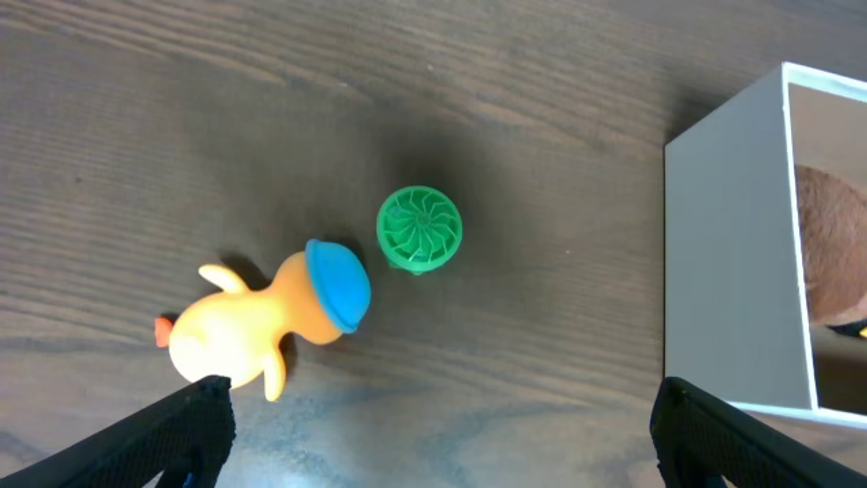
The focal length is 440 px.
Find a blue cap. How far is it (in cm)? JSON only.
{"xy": [339, 277], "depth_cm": 23.0}
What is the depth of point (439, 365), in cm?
26.9
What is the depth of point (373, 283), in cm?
27.5
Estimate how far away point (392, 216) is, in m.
0.261
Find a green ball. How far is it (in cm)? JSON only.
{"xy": [420, 228], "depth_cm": 26.0}
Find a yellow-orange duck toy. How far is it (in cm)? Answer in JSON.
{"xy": [224, 336], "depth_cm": 21.0}
